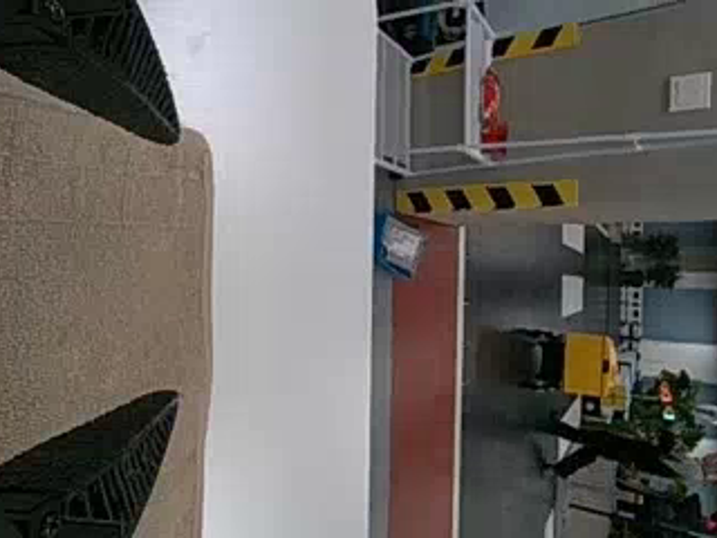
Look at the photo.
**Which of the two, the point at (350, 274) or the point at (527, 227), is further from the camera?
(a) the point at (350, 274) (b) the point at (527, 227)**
b

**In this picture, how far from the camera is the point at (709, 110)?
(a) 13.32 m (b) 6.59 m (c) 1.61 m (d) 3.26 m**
c

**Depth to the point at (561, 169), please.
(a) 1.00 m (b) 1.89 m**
b

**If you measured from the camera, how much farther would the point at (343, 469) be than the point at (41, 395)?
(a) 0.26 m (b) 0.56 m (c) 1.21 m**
a

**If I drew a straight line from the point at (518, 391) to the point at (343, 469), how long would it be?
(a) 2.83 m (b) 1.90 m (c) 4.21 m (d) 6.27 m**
c

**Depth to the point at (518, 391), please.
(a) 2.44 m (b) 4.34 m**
b

